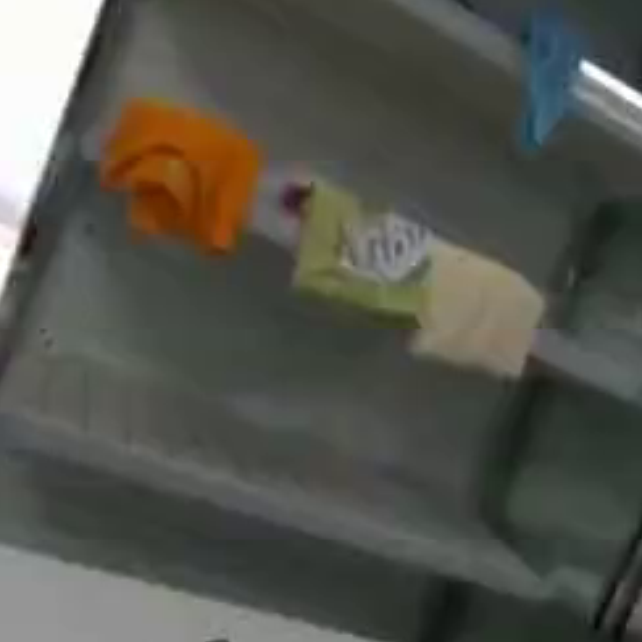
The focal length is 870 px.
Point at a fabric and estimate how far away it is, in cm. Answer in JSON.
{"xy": [180, 159], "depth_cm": 106.2}
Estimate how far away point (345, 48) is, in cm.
143.7
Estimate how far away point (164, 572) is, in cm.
158.6
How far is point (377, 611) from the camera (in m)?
1.74
